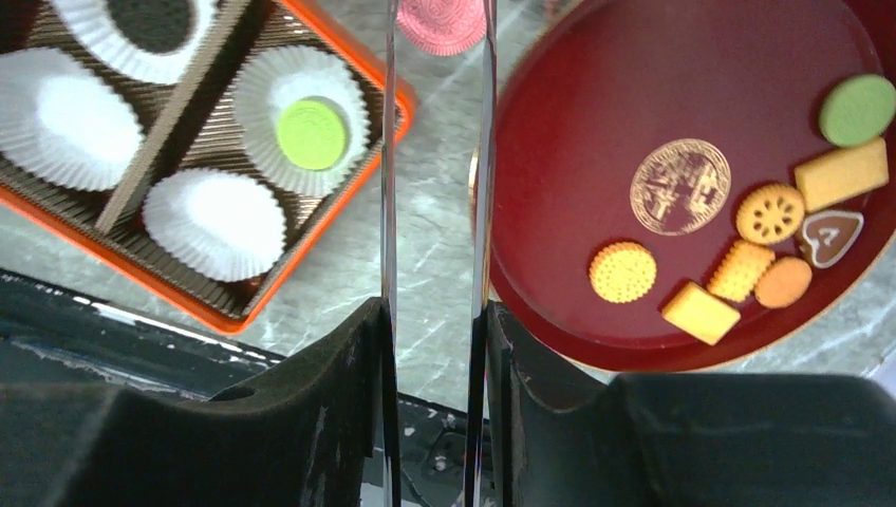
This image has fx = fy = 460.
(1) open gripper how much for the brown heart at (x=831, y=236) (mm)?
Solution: I'd estimate 41mm.
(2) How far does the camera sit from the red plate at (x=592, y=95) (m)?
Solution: Somewhere near 0.298m.
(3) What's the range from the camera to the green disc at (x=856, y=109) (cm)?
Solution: Maybe 29.5cm.
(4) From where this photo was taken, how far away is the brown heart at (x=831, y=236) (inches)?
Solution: 13.1in.
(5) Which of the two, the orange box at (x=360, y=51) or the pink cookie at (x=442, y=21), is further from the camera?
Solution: The orange box is the more distant one.
